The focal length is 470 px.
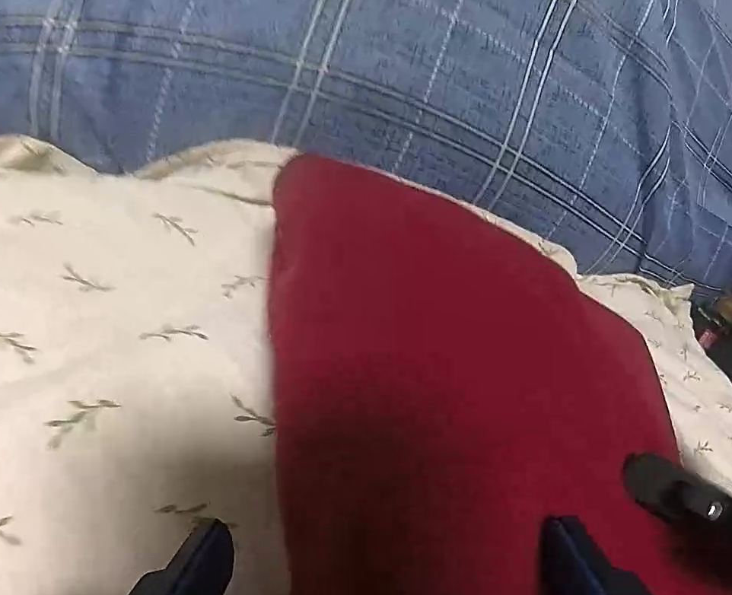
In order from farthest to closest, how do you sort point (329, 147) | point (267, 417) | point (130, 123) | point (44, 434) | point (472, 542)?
point (329, 147), point (130, 123), point (267, 417), point (44, 434), point (472, 542)

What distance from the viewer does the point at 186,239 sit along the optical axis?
21.8cm

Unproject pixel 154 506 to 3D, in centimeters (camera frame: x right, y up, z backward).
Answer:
(-6.5, -6.0, -12.2)

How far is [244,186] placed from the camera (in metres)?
0.255

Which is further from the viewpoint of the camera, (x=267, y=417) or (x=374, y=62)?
(x=374, y=62)

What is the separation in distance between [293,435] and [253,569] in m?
0.044

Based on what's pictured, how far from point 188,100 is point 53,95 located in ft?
0.261

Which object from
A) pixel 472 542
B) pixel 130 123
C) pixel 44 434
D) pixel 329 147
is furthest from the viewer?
pixel 329 147

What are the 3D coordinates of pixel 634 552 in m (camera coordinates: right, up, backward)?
(0.086, -0.077, -0.116)

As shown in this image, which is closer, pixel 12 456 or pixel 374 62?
pixel 12 456

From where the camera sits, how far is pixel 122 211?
0.211 meters

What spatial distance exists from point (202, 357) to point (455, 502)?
11.1 centimetres

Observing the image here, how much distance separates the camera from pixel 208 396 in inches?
6.29

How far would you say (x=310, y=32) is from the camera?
0.241 meters

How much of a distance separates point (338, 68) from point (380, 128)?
47mm

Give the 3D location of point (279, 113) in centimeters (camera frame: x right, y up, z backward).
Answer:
(-5.0, 10.8, -25.7)

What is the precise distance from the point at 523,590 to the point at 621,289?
38.1 centimetres

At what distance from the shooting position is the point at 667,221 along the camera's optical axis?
0.377 metres

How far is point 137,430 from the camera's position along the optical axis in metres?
0.138

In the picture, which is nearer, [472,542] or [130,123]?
[472,542]

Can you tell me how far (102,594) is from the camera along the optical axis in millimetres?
95

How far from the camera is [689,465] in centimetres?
25.5
